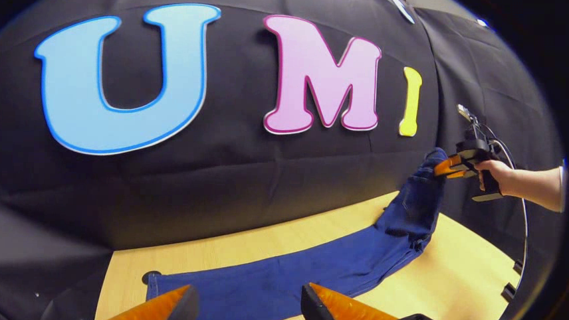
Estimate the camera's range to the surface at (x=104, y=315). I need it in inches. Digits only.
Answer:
7.6
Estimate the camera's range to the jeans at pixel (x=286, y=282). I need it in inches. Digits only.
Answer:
15.3
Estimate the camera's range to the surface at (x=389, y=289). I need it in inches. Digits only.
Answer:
15.4
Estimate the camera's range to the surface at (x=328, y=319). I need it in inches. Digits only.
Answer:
3.1
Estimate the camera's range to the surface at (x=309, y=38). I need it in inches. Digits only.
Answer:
15.1
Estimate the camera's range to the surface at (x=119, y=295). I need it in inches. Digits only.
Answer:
10.3
